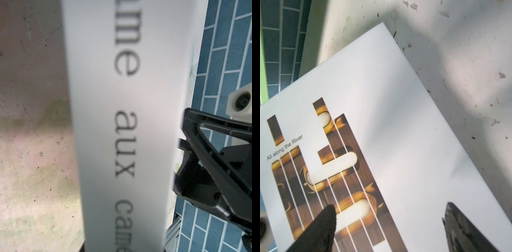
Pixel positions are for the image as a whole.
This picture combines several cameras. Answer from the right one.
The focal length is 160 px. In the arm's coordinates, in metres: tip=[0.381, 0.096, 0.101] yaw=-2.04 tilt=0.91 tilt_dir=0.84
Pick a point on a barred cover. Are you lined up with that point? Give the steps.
Barred cover: pixel (402, 121)
Spot straight below the gripper: (433, 180)
Gap right in the image: about -0.034 m
Gap up in the image: about 0.038 m
Image right, in the arm's axes = (cos(yaw), sin(yaw)) = (cos(-2.04), sin(-2.04)) = (-0.452, -0.892)
Image up, in the arm's axes = (-sin(yaw), cos(yaw)) = (0.892, -0.452)
Move = gap right * image right + gap up * image up = -0.034 * (-0.452, -0.892) + 0.038 * (0.892, -0.452) = (0.049, 0.013) m
Target = tip + move = (0.381, 0.096) + (0.049, 0.013) = (0.430, 0.109) m
Distance to move = sqrt(0.049^2 + 0.013^2) = 0.051 m
Lined up (within 0.02 m)? 0.051 >= 0.02, so no
